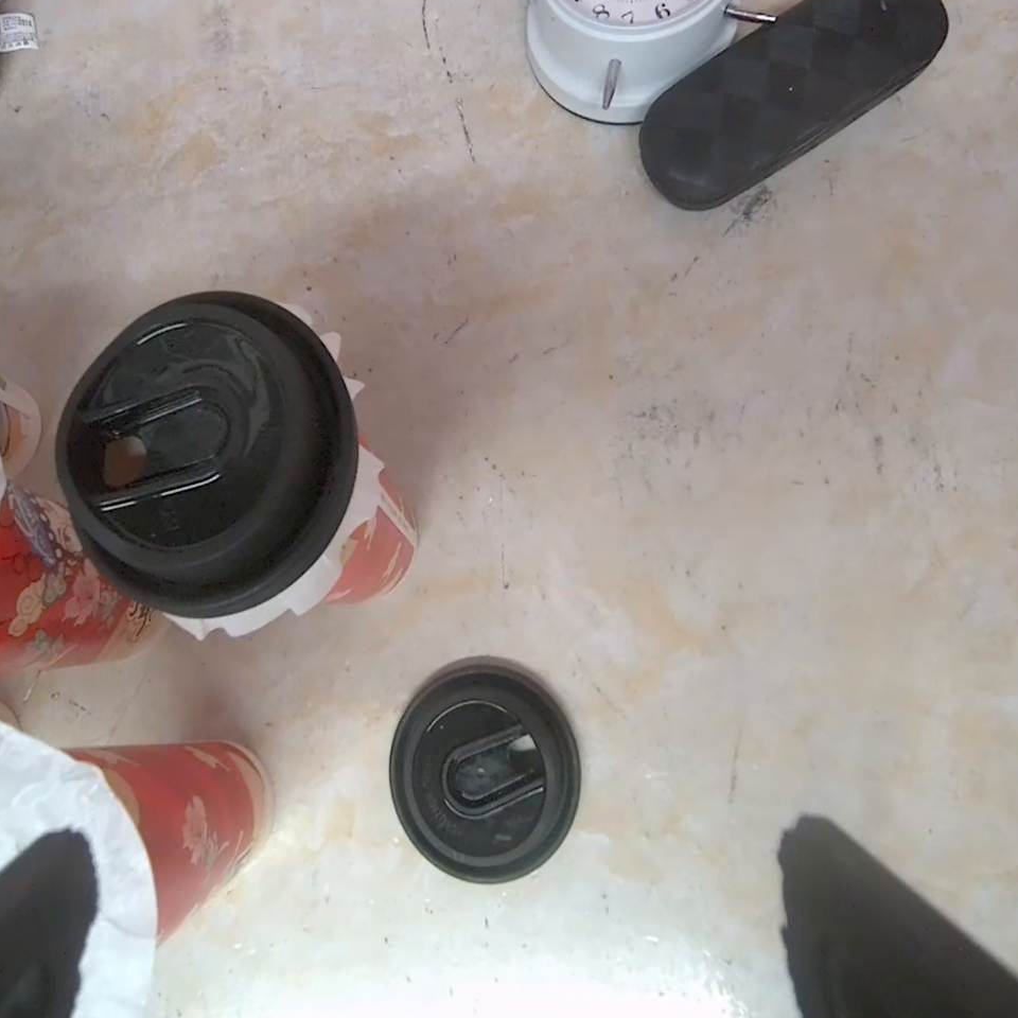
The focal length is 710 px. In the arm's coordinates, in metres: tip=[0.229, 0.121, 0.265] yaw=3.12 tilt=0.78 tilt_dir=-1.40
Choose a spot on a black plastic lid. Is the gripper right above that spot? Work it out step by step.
Black plastic lid: pixel (481, 768)
Where the gripper would land: (533, 768)
Gap right in the image ≈ -0.023 m
Gap up in the image ≈ 0.000 m
Image right, in the arm's axes = (cos(yaw), sin(yaw)) = (cos(3.12), sin(3.12)) = (-1.000, 0.022)
Image up, in the arm's axes = (-sin(yaw), cos(yaw)) = (-0.022, -1.000)
Move = gap right × image right + gap up × image up = -0.023 × (-1.000, 0.022) + 0.000 × (-0.022, -1.000) = (0.023, -0.001) m
Goal = tip + move = (0.229, 0.121) + (0.023, -0.001) = (0.252, 0.120) m
Distance to move = √(0.023² + (-0.001)²) = 0.023 m
Lined up (within 0.02 m)? 0.023 ≥ 0.02, so no
